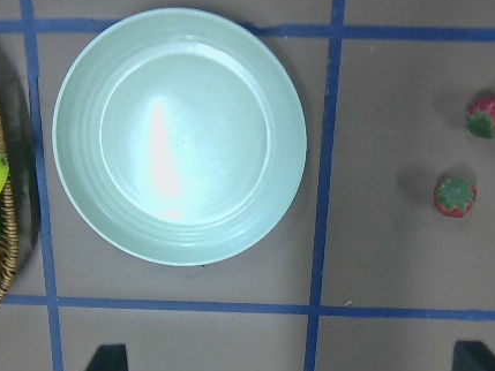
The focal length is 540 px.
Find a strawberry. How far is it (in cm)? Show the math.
Position in the image: (490, 112)
Endpoints: (489, 95), (489, 137)
Size in pixels = 137 − 95 = 42 px
Real size ≈ 3.2 cm
Depth = focal length × real size / size in pixels = 540 × 3.2 / 42 = 41.1 cm
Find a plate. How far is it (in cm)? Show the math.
Position in the image: (178, 133)
Endpoints: (179, 8), (179, 264)
Size in pixels = 264 − 8 = 256 px
Real size ≈ 19.9 cm
Depth = focal length × real size / size in pixels = 540 × 19.9 / 256 = 42.0 cm
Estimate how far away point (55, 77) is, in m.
0.43
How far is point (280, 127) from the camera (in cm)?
42.0
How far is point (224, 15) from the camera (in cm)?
41.0
